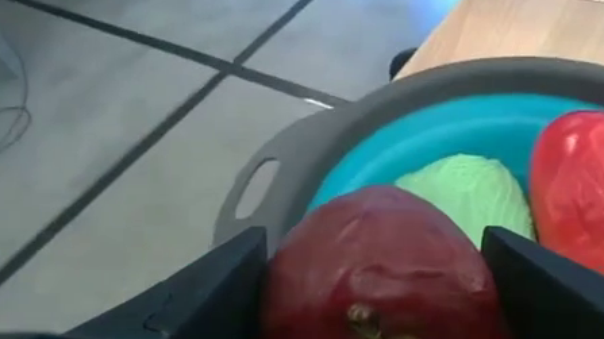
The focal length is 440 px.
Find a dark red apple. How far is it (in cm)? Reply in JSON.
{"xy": [380, 301], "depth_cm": 7.7}
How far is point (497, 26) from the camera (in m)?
0.36
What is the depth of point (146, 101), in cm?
204.8
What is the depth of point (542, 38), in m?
0.34
